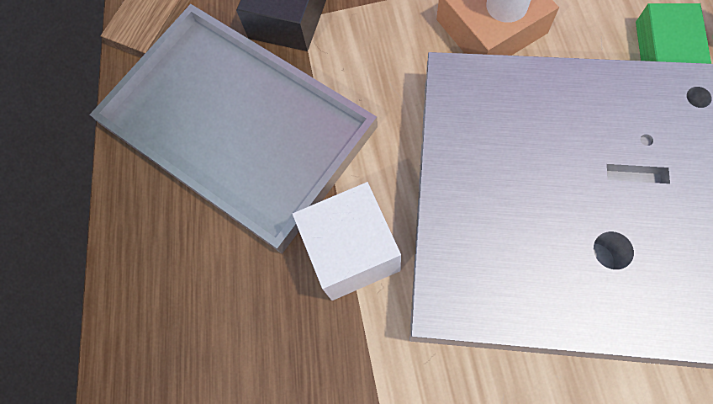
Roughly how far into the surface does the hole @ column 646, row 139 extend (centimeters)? 0.4 cm
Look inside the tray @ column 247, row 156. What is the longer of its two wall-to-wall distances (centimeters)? 17.7 cm
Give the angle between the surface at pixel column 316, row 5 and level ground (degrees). 90 degrees
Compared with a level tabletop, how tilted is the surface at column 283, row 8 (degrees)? 0 degrees
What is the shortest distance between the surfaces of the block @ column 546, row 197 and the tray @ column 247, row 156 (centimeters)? 3.5 cm
